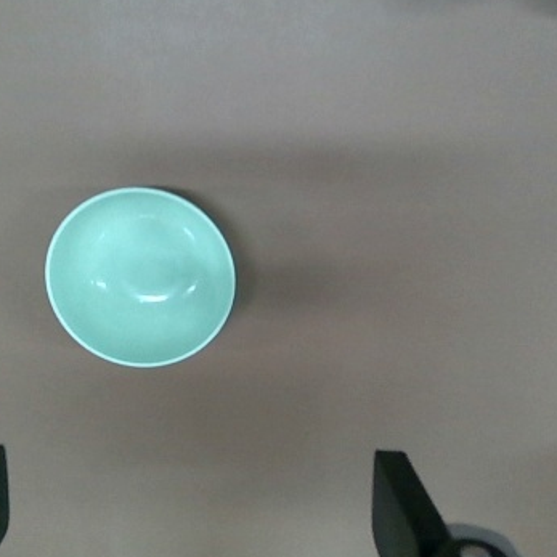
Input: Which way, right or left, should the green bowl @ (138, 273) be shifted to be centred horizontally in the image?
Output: right
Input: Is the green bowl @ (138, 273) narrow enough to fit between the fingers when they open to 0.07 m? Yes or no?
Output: no
